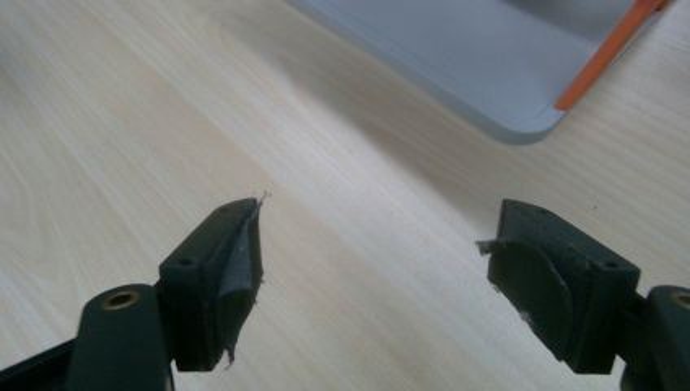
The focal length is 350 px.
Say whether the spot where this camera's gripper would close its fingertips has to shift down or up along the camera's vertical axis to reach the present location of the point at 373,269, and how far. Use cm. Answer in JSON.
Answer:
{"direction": "down", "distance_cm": 3.0}

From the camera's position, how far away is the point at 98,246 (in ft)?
0.69

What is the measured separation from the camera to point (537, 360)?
16.1 cm

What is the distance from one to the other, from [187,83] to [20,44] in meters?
0.17

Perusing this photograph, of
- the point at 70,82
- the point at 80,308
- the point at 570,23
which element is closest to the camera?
the point at 80,308

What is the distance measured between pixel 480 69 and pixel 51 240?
0.29 meters

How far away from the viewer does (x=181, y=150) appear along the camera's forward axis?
0.763ft

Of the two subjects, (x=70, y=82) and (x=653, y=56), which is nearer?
(x=653, y=56)

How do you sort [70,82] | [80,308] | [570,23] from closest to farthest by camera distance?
1. [80,308]
2. [570,23]
3. [70,82]

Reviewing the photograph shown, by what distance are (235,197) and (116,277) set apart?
0.264 feet

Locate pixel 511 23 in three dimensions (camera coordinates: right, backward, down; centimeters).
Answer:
(11.0, -23.0, -11.3)

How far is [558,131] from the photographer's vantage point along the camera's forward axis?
203mm

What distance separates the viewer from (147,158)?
0.765 ft

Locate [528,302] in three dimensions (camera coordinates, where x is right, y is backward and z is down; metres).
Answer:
(0.043, -0.082, 0.025)

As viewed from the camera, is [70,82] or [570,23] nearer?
[570,23]

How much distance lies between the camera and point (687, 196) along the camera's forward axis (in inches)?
7.10

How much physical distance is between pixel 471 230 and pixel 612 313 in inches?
4.82

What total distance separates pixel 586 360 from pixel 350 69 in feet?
0.70

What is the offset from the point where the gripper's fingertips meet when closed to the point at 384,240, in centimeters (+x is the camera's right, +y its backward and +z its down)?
(1.3, -7.9, 1.5)

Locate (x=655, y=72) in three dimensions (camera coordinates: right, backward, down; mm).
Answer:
(188, -211, -75)

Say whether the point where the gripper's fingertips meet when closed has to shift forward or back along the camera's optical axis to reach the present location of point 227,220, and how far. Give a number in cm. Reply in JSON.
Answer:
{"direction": "back", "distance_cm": 2.8}

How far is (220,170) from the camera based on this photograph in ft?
0.73

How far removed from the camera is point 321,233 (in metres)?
0.20

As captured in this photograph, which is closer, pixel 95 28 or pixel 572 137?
pixel 572 137

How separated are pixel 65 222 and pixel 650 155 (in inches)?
13.63

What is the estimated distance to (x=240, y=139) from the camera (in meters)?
0.23

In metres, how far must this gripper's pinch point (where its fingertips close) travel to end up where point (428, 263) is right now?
0.08
